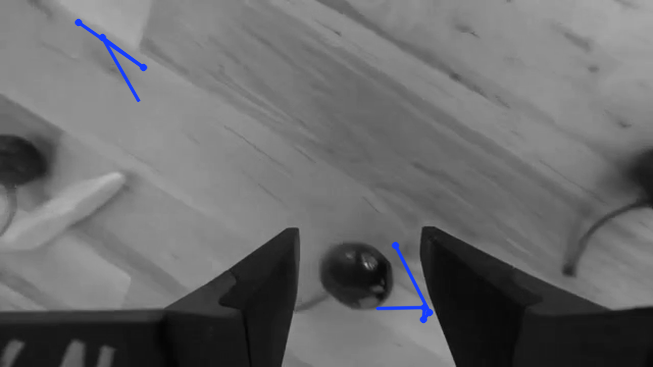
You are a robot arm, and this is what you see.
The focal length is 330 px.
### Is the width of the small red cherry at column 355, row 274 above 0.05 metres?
no

